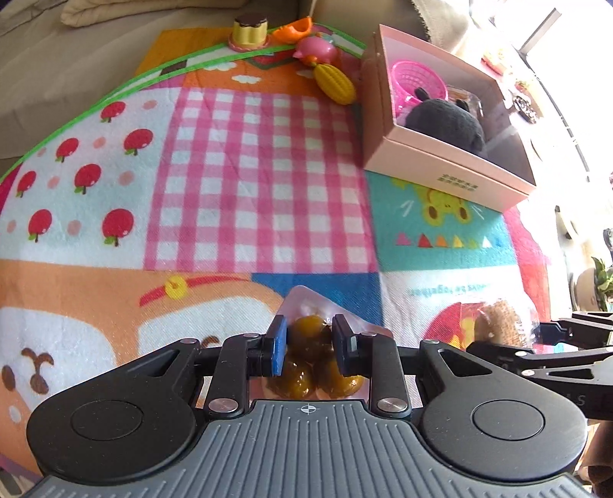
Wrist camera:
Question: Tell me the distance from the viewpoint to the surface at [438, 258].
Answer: 25.9 cm

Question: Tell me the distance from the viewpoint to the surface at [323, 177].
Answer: 25.9 cm

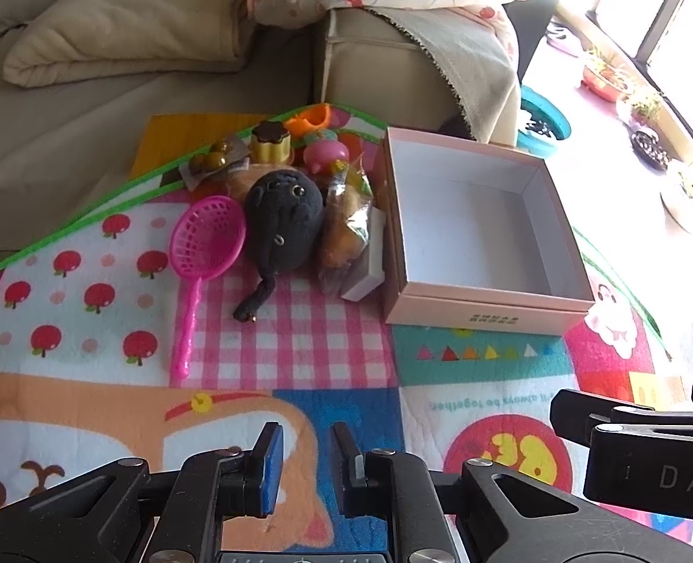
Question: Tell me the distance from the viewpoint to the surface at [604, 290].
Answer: 48.7 cm

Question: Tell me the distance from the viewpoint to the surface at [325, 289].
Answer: 40.9 cm

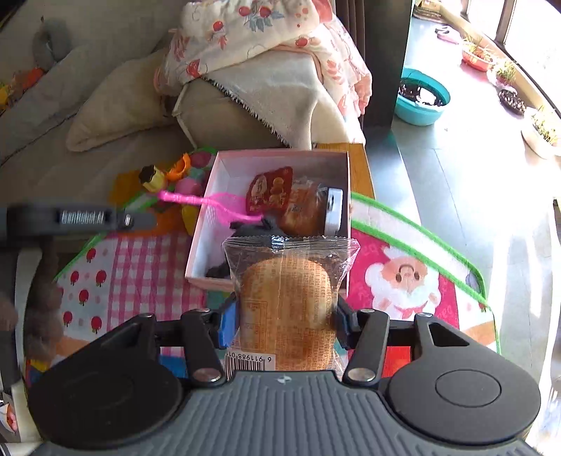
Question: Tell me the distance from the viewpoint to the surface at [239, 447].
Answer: 3.6 cm

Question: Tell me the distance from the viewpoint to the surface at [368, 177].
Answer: 42.0 cm

